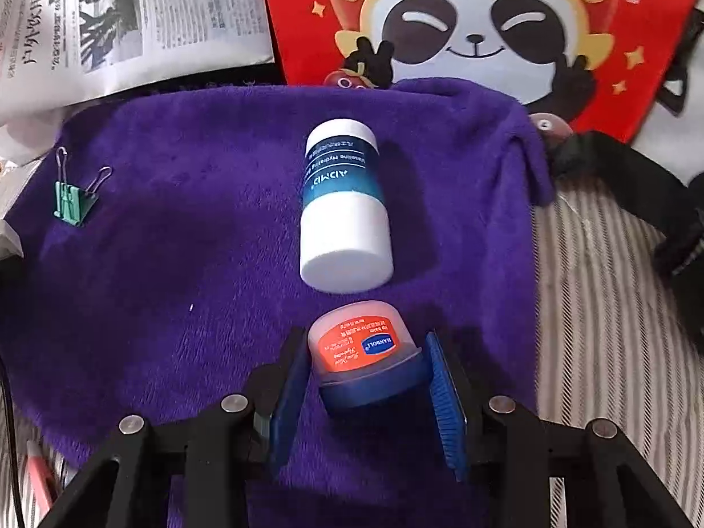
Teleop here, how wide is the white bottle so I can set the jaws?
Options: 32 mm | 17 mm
32 mm
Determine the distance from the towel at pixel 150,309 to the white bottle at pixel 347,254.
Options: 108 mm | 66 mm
108 mm
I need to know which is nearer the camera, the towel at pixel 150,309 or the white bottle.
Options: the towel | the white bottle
the white bottle
